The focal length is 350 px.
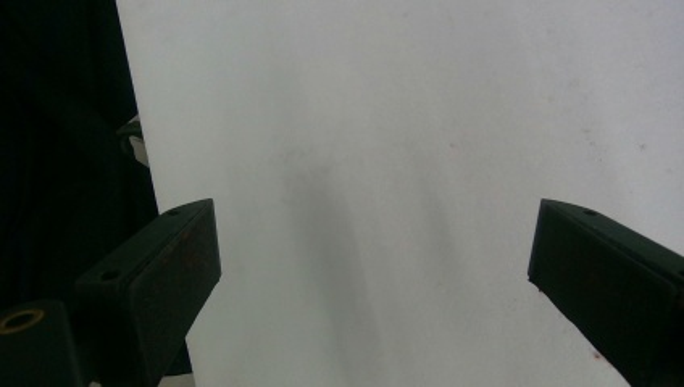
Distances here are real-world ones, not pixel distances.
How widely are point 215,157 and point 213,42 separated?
0.057 metres

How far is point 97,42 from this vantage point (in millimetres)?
307

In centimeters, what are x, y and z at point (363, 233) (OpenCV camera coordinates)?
(1.0, 1.8, 16.0)

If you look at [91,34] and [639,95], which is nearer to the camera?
[639,95]

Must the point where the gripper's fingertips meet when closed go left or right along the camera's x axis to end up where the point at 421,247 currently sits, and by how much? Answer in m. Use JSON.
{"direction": "right", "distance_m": 0.027}

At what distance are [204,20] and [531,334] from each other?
0.212 meters

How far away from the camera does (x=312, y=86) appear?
0.546 ft

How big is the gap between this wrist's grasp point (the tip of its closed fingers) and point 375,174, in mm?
52

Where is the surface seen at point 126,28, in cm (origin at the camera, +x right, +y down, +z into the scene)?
(-10.9, -8.3, 17.6)

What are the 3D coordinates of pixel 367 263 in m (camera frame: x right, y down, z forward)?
(0.012, 0.032, 0.159)

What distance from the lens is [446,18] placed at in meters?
0.163

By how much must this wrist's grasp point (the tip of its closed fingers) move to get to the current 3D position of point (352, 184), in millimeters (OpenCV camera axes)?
(-4, -10, 50)

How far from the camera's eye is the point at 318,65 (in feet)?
0.547

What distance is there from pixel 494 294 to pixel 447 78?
0.100 meters

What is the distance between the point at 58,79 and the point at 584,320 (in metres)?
0.372

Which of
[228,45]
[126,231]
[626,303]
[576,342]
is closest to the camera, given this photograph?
[626,303]

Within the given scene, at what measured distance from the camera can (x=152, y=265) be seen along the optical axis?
66 millimetres

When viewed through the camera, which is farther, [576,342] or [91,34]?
[91,34]

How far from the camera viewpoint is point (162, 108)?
0.172 metres

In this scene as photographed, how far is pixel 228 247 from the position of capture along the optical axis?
16.5 centimetres

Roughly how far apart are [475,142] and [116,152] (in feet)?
0.919

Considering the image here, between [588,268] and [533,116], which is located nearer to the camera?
[588,268]

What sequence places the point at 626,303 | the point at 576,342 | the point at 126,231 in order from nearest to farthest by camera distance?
the point at 626,303, the point at 576,342, the point at 126,231

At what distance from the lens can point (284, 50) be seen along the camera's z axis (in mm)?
168

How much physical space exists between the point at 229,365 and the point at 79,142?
0.235m

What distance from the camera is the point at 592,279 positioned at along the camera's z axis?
75 millimetres

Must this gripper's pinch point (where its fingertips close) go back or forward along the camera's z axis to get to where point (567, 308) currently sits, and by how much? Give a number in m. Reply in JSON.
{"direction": "back", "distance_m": 0.028}
